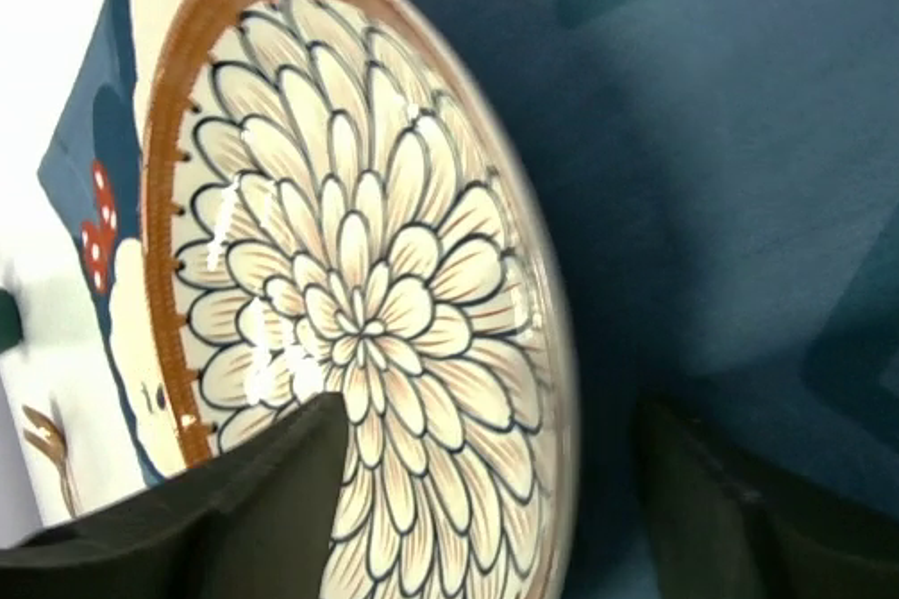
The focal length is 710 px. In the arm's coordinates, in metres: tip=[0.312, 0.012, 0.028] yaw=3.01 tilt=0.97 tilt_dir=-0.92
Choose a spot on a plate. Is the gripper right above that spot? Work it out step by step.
Plate: pixel (344, 231)
Spot straight below the gripper: (536, 389)
Offset right in the picture ≈ -0.076 m
Offset up in the picture ≈ 0.029 m
Picture right, in the arm's axes = (cos(yaw), sin(yaw)) = (cos(3.01), sin(3.01)) = (-0.991, 0.131)
Picture up, in the arm's axes = (-sin(yaw), cos(yaw)) = (-0.131, -0.991)
Move = offset right × picture right + offset up × picture up = -0.076 × (-0.991, 0.131) + 0.029 × (-0.131, -0.991) = (0.072, -0.039) m
Target = tip + move = (0.312, 0.012) + (0.072, -0.039) = (0.384, -0.027) m
Distance to move = √(0.072² + (-0.039)²) = 0.082 m
Lined up (within 0.02 m)? 0.082 ≥ 0.02, so no
